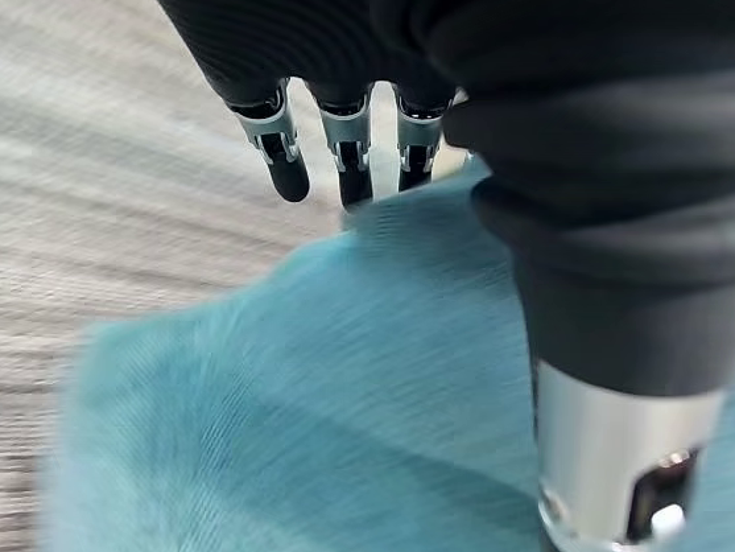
Compare the depth of point column 201, row 38 and point column 632, row 472. Which is farther?
1) point column 632, row 472 2) point column 201, row 38
2)

Compare the depth of point column 701, row 439 and point column 364, row 167. Which is farther?
1) point column 701, row 439 2) point column 364, row 167
2)

Give me the range from the camera to point column 541, row 79.
1) 8cm 2) 5cm
2)

What distance separates point column 632, row 472 from point column 364, row 167?
1) 14cm 2) 30cm 3) 63cm
1)

So how far away from us is point column 543, row 320 in this picture?
1) 10cm 2) 7cm
2)

Give the 3D distance separating point column 201, row 38 and point column 651, row 457.
1) 22cm 2) 11cm
2)

what is distance of point column 651, row 457 to the camera
I need it in centimetres.
6cm

